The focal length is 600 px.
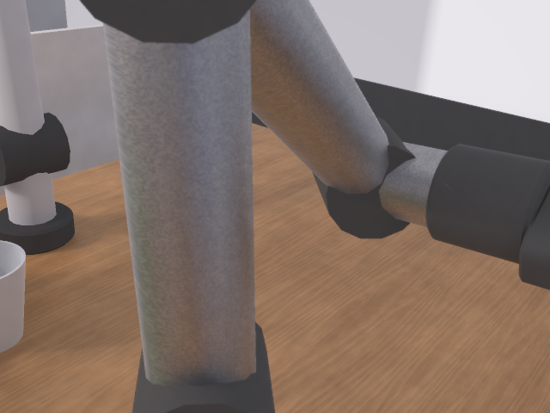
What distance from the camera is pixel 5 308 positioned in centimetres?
61.0

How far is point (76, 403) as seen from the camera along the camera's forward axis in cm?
57.4

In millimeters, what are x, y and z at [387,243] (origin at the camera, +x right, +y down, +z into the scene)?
(167, 55, 894)

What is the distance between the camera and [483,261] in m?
0.86

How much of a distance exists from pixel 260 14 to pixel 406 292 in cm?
58.6

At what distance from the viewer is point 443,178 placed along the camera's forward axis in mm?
420

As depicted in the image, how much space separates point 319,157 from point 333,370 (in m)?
0.33

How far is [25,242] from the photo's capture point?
2.616 feet

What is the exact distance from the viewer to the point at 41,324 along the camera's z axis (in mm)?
678

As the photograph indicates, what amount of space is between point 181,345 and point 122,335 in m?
0.41

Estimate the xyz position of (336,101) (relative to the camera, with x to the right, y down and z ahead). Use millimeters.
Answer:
(35, -59, 340)

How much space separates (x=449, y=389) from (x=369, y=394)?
0.278 feet

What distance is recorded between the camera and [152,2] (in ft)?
0.68

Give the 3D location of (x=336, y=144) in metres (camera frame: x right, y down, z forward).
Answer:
(0.038, -0.038, 0.374)

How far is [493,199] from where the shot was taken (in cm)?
39.9

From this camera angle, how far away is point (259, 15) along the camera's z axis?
9.99 inches

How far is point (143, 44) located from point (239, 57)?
0.126 ft

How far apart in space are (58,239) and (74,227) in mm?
45
